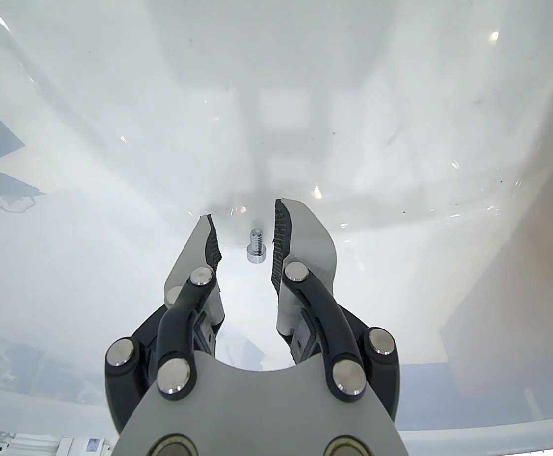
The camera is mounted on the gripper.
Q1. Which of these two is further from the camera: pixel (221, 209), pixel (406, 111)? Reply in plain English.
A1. Pixel (221, 209) is further away.

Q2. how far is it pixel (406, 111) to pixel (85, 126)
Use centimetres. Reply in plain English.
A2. approx 13.5 centimetres

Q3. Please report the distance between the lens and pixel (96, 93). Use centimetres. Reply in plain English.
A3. That's 8.6 centimetres.

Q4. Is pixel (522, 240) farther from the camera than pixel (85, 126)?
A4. Yes

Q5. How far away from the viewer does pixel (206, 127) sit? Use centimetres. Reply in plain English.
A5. 9.7 centimetres or so.

